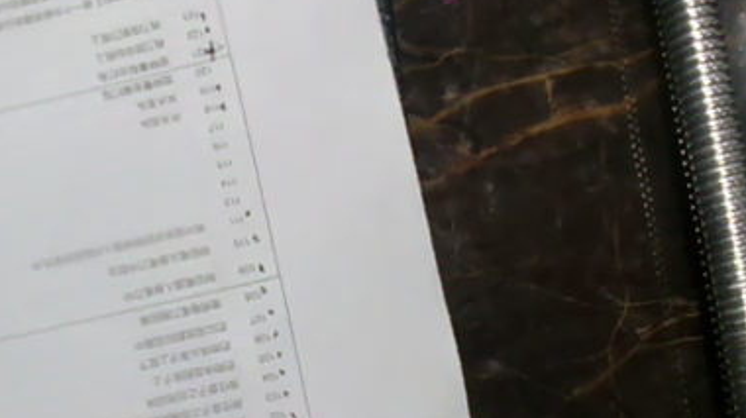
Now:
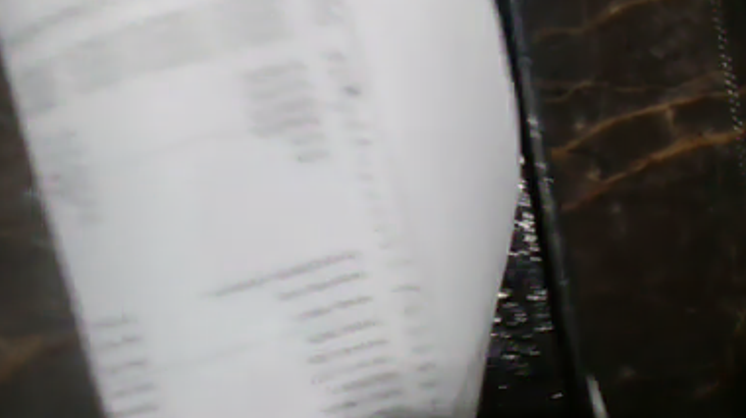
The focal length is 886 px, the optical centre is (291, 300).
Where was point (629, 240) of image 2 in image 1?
[500, 220]
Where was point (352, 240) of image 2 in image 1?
[193, 209]
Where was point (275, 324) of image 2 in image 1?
[105, 300]
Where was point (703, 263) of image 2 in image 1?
[583, 249]
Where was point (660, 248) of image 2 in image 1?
[535, 230]
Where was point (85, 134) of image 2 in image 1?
out of view
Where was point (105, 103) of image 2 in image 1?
out of view
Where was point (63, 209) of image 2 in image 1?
out of view
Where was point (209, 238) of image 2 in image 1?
[36, 203]
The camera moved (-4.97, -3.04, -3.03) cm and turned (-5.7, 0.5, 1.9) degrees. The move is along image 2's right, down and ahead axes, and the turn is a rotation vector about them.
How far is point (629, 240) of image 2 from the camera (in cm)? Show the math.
Same point in image 1: (500, 220)
Lens distortion: small
Without the rotation = (500, 220) rotated by (5.7, -0.5, -1.9) degrees = (491, 123)
Shift in x = 491 − 629 = -138 px
Pixels from centre = 491 − 291 = 200 px
Depth = (focal length × move right − pixels from centre × move ahead) ÷ shift = (886 × (-4.97) − 200 × (-3.03)) ÷ (-138) = (-4403.42 − (-606)) ÷ (-138) = -3797.42 ÷ (-138) = 27.5 cm
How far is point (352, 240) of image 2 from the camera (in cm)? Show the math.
Same point in image 1: (193, 209)
Lens distortion: small
Without the rotation = (193, 209) rotated by (5.7, -0.5, -1.9) degrees = (179, 122)
Shift in x = 179 − 352 = -173 px
Pixels from centre = 179 − 291 = -112 px
Depth = (focal length × move right − pixels from centre × move ahead) ÷ shift = (886 × (-4.97) − (-112) × (-3.03)) ÷ (-173) = (-4403.42 − 339.36) ÷ (-173) = -4742.78 ÷ (-173) = 27.4 cm
